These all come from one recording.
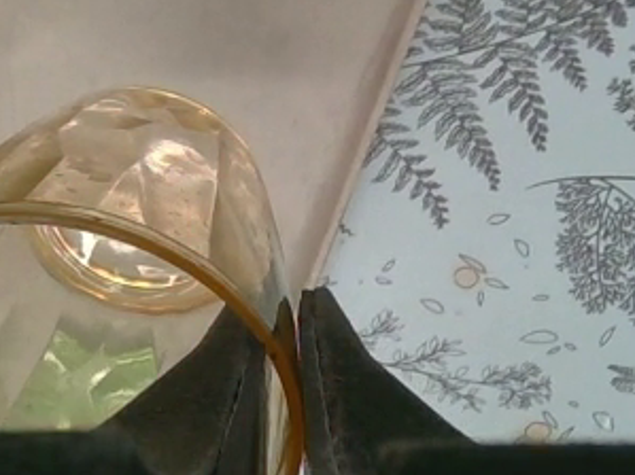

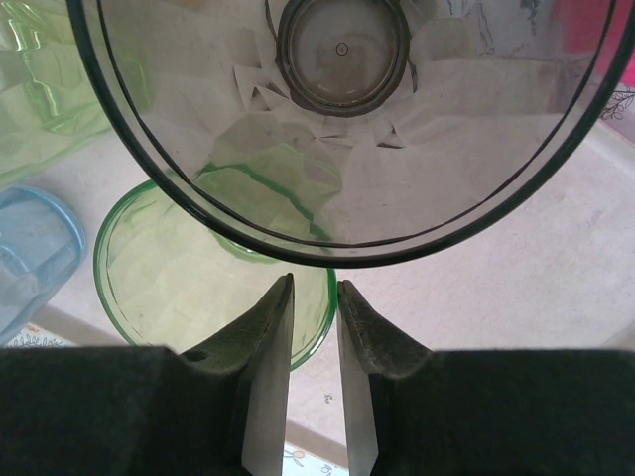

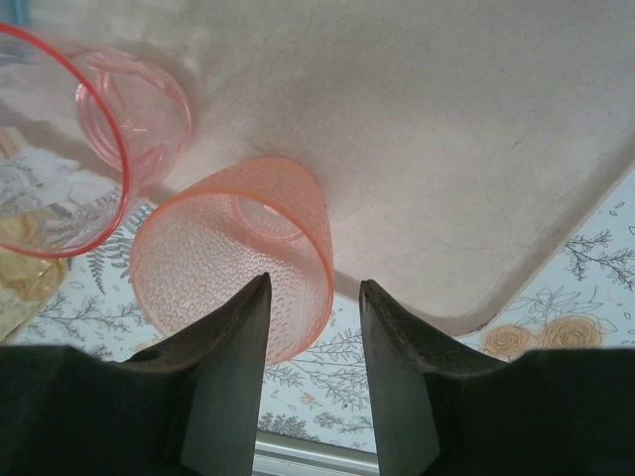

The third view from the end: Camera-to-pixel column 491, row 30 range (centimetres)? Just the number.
24
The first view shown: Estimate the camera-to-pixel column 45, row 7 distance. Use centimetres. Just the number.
24
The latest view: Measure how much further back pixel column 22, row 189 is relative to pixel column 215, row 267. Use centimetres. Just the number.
5
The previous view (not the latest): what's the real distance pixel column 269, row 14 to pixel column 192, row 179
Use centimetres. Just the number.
13
